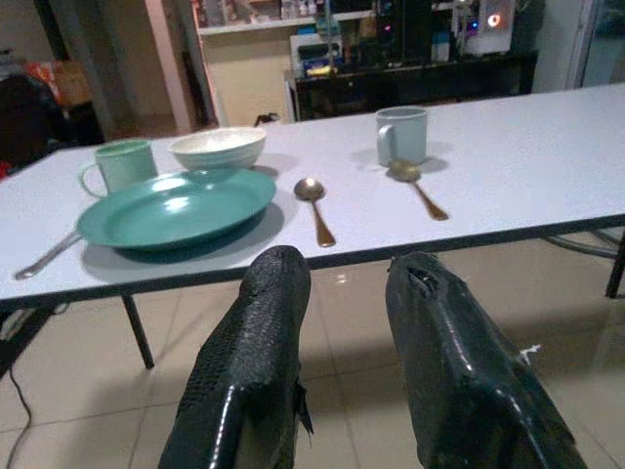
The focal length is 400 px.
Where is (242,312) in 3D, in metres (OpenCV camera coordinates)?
(-0.013, 0.013, 0.069)

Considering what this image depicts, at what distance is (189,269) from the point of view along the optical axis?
0.373 m

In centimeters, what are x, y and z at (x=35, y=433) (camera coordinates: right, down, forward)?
(-71.7, 50.8, 101.3)

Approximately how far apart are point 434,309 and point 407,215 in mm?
385

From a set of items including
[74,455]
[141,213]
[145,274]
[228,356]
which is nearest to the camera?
[228,356]

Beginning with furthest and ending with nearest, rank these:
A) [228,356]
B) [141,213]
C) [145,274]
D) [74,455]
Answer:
[74,455] > [141,213] > [145,274] > [228,356]

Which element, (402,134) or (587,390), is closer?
(402,134)

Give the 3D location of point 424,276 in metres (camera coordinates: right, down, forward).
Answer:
(0.022, 0.008, 0.080)

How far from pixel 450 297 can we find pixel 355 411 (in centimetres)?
97.9

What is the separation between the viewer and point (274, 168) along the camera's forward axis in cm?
62.5

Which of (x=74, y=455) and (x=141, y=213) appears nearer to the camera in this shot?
(x=141, y=213)

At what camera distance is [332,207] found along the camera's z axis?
476mm

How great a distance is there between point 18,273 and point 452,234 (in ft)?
1.423

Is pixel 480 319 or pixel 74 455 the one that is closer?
pixel 480 319

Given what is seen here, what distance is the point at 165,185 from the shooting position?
1.704 feet

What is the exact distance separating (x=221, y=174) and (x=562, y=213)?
405mm

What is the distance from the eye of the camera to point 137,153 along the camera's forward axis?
1.722 ft

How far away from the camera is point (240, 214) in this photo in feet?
1.467

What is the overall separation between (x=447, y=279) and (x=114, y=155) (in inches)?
20.88

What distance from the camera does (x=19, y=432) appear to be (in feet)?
3.353

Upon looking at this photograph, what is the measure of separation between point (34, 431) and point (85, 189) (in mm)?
821

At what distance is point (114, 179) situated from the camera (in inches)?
20.33

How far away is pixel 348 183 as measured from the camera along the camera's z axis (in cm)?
54.2
